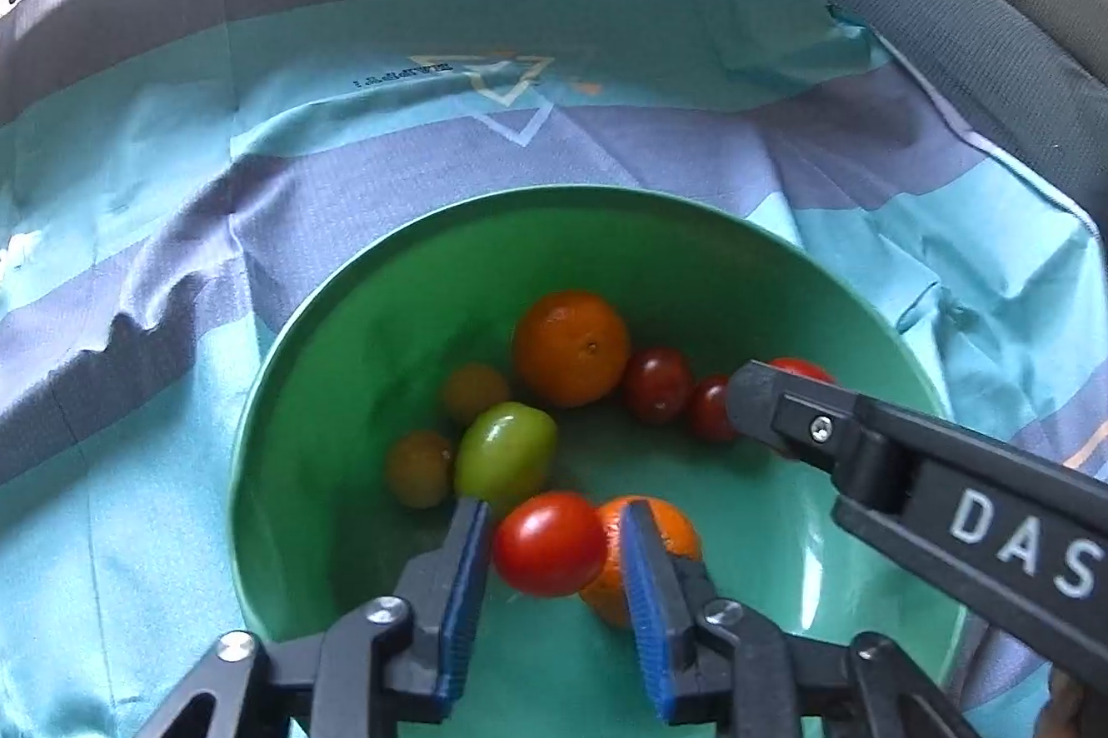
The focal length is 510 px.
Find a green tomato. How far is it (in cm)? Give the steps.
Location: (506, 461)
Opposite edges: (463, 436), (547, 478)
Size in pixels = sqrt((547 - 463)^2 + (478 - 436)^2) = 94 px
Actual size: about 3.1 cm
Distance = focal length * actual size / size in pixels = 510 * 3.1 / 94 = 16.8 cm
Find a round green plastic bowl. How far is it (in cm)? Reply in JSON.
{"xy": [852, 575], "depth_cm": 15.0}
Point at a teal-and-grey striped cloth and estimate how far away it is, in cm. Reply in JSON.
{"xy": [144, 342], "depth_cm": 16.8}
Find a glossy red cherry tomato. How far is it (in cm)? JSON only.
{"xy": [548, 544], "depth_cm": 10.7}
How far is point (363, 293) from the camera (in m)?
0.145
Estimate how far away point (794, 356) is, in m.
0.182
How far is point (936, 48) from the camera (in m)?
0.372
